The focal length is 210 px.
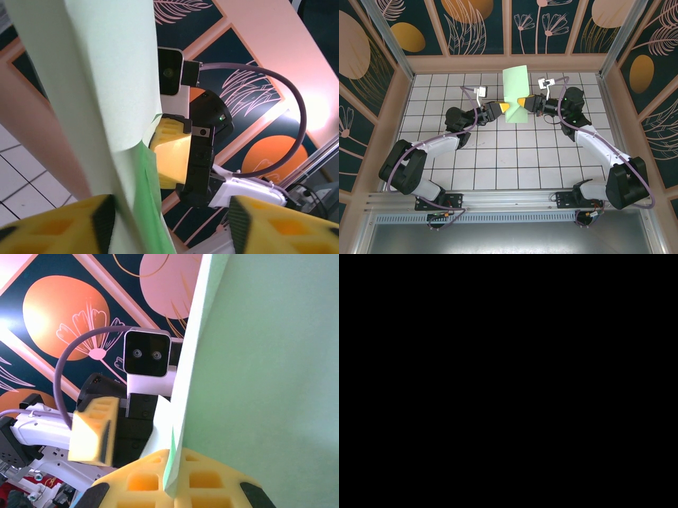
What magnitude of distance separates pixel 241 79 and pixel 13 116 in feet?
2.450

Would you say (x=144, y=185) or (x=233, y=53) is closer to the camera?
(x=144, y=185)

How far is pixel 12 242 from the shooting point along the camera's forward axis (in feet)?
0.183

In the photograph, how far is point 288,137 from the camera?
758 mm

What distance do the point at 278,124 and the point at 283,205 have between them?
1.406 feet

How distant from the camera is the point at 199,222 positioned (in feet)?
2.499

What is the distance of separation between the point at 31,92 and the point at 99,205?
717 millimetres

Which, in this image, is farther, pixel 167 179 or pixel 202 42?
pixel 202 42

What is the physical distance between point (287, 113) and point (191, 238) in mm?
574

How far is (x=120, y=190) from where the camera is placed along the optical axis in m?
0.090

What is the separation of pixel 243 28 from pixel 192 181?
0.670 meters

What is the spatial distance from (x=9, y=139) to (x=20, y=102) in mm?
148

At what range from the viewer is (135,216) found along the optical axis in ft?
0.301

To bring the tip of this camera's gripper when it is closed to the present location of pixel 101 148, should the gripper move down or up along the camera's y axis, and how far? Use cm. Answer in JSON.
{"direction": "up", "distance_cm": 2.6}

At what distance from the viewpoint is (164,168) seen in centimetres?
12.6

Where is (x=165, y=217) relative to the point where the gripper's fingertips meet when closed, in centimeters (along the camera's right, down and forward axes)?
(-1.2, 28.8, 65.8)

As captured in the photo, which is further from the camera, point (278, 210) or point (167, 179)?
point (167, 179)

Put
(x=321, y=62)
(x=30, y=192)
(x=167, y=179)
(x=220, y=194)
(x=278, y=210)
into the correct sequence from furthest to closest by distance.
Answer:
1. (x=321, y=62)
2. (x=30, y=192)
3. (x=220, y=194)
4. (x=167, y=179)
5. (x=278, y=210)

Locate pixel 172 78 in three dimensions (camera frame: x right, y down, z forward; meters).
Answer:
(0.004, -0.045, 0.192)

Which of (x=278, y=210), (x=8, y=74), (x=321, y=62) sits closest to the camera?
(x=278, y=210)

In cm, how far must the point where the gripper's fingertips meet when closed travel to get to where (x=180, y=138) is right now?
4.9

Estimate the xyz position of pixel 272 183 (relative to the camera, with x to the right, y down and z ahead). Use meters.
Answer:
(0.221, 0.118, 0.442)

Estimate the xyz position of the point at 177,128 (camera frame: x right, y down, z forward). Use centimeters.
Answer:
(0.6, 0.0, 15.2)

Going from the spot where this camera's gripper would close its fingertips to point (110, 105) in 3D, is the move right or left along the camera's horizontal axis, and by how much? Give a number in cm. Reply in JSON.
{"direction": "left", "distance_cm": 2.3}

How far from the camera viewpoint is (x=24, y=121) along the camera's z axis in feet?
2.138

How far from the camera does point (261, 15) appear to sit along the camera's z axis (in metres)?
0.696

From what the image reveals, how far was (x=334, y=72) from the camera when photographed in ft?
2.474
